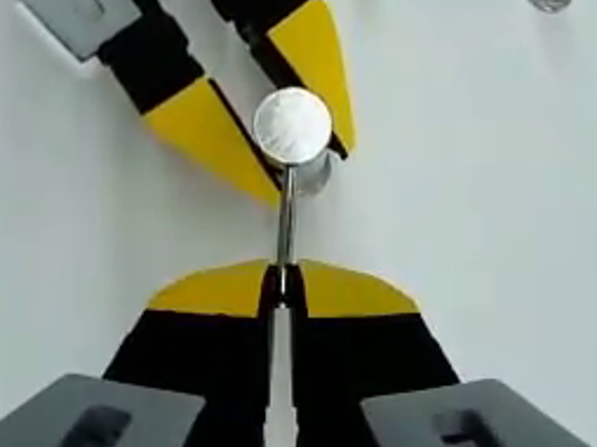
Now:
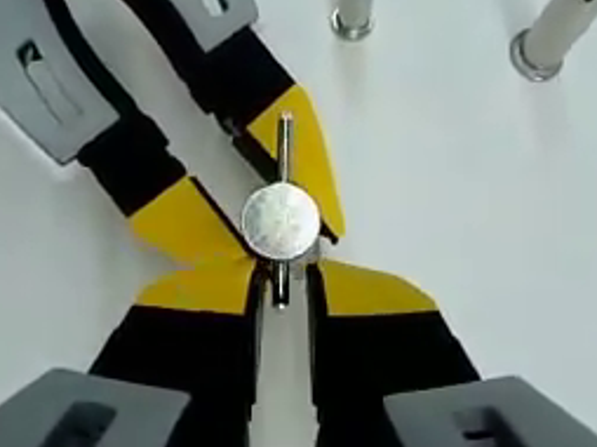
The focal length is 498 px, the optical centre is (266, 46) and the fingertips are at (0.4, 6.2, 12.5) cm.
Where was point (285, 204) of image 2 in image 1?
[298, 110]
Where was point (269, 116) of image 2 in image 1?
[288, 24]
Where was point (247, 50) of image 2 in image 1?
out of view
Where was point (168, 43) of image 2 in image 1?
out of view
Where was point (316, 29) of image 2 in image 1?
out of view
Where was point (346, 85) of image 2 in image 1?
[360, 5]
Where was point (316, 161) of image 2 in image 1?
[330, 72]
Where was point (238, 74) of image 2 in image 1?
out of view
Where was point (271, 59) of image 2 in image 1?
out of view
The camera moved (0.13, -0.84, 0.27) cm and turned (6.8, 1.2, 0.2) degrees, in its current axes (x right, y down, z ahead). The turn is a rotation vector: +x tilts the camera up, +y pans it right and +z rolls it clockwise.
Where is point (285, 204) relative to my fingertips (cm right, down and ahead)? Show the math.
In image 1: (298, 110)
Lens distortion: too large to triangulate
Depth by eye ~ 12.1 cm
Right of the camera ~ 0.5 cm
Down from the camera ~ 4.0 cm
From the fingertips = (right, down, depth) - fingertips = (0.5, 4.0, 12.1) - (0.4, 6.2, 12.5) = (0.1, -2.2, -0.4) cm
Is that point where the fingertips would close? no
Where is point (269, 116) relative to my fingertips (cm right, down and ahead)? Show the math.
In image 1: (288, 24)
Lens distortion: small
Without the rotation = (288, 24) rotated by (-6.8, -1.2, -0.2) degrees = (278, 83)
Parallax in y = 83 - 116 = -33 px
Pixels from centre = 83 - 46 = 37 px
Depth = (focal length * move down - pixels from centre * move ahead) / parallax = (498 * (-0.84) - 37 * 0.27) / (-33) = (-418.32 - 9.99) / (-33) = -428.31 / (-33) = 13.0 cm
Right of the camera = (x - centre x) * depth / focal length = (269 - 266) * 13.0 / 498 = 0.1 cm
Down from the camera = (y - centre y) * depth / focal length = (116 - 46) * 13.0 / 498 = 1.8 cm
From the fingertips = (right, down, depth) - fingertips = (0.1, 1.8, 13.0) - (0.4, 6.2, 12.5) = (-0.3, -4.4, 0.5) cm
Is that point where the fingertips would close? no
